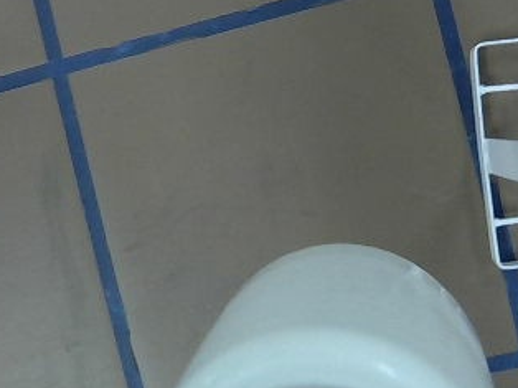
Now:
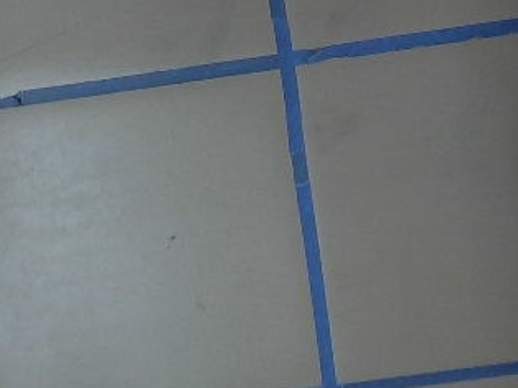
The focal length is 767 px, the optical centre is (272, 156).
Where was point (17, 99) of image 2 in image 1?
out of view
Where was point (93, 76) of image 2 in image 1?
out of view
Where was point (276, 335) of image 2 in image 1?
out of view
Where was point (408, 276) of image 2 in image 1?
out of view
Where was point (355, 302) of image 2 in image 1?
out of view
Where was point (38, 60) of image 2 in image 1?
out of view
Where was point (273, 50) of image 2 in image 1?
out of view
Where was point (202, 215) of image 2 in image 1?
out of view
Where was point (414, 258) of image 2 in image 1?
out of view
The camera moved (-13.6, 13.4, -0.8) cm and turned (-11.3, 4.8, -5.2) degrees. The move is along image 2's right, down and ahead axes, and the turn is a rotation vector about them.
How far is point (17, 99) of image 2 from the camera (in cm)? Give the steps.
Match in image 1: out of view, so can't triangulate
Estimated depth ~ 50.5 cm
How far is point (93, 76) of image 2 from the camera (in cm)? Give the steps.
Match in image 1: out of view, so can't triangulate
Estimated depth ~ 50.1 cm
